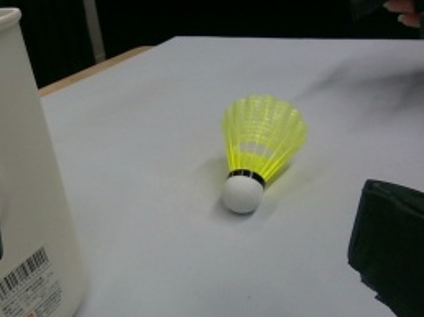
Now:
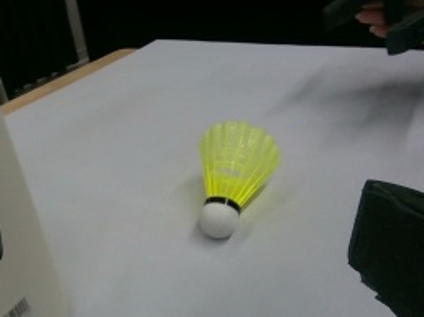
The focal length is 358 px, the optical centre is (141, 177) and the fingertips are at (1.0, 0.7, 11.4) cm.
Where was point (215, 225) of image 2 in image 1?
[238, 199]
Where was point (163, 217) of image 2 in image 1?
[184, 194]
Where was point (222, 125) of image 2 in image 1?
[246, 99]
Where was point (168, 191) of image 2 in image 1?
[189, 170]
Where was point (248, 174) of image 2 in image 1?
[274, 148]
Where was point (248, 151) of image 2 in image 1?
[274, 125]
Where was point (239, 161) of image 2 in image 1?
[264, 135]
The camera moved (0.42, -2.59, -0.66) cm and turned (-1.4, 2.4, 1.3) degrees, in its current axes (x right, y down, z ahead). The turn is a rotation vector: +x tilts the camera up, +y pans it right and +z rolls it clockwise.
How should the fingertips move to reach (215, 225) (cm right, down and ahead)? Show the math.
In image 1: (238, 199)
Lens distortion: small
Without the rotation = (238, 199) rotated by (1.4, -2.4, -1.3) degrees = (222, 188)
Disparity in y = 188 - 225 = -37 px
Pixels from centre = 188 - 177 = 11 px
Depth = (focal length · move down - pixels from centre · move ahead) / disparity = (358 · (-2.59) - 11 · (-0.66)) / (-37) = (-927.22 - (-7.26)) / (-37) = -919.96 / (-37) = 24.9 cm
Right of the camera = (x - centre x) · depth / focal length = (215 - 141) · 24.9 / 358 = 5.1 cm
Down from the camera = (y - centre y) · depth / focal length = (225 - 177) · 24.9 / 358 = 3.3 cm
From the fingertips = (right, down, depth) - fingertips = (5.1, 3.3, 24.9) - (1.0, 0.7, 11.4) = (4.1, 2.6, 13.5) cm
Between the fingers? no
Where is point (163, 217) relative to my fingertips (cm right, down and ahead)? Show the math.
In image 1: (184, 194)
Lens distortion: small
Without the rotation = (184, 194) rotated by (1.4, -2.4, -1.3) degrees = (169, 184)
Disparity in y = 184 - 217 = -33 px
Pixels from centre = 184 - 177 = 7 px
Depth = (focal length · move down - pixels from centre · move ahead) / disparity = (358 · (-2.59) - 7 · (-0.66)) / (-33) = (-927.22 - (-4.62)) / (-33) = -922.6 / (-33) = 28.0 cm
Right of the camera = (x - centre x) · depth / focal length = (163 - 141) · 28.0 / 358 = 1.7 cm
Down from the camera = (y - centre y) · depth / focal length = (217 - 177) · 28.0 / 358 = 3.1 cm
From the fingertips = (right, down, depth) - fingertips = (1.7, 3.1, 28.0) - (1.0, 0.7, 11.4) = (0.7, 2.4, 16.6) cm
Between the fingers? no
